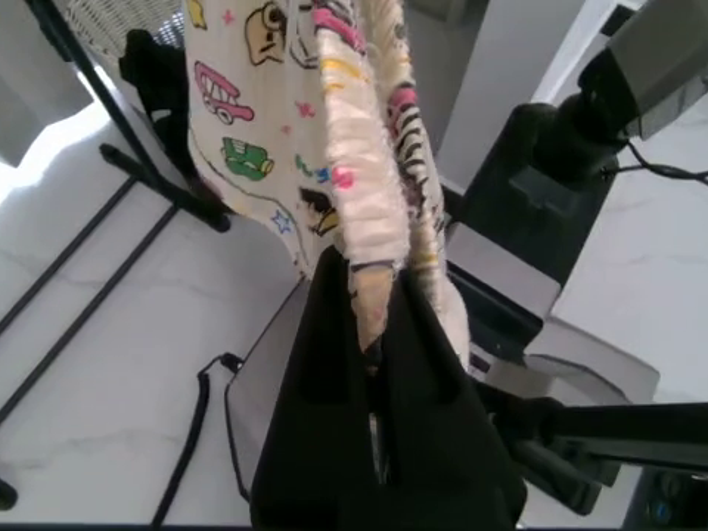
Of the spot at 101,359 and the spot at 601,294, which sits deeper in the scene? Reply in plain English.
The spot at 601,294, by depth.
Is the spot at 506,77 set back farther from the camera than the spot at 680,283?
no
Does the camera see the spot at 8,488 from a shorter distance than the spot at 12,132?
yes
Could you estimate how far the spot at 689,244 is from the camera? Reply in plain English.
It's 1.233 m away.
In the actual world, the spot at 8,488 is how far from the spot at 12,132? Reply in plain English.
Best guess: 0.803 m.
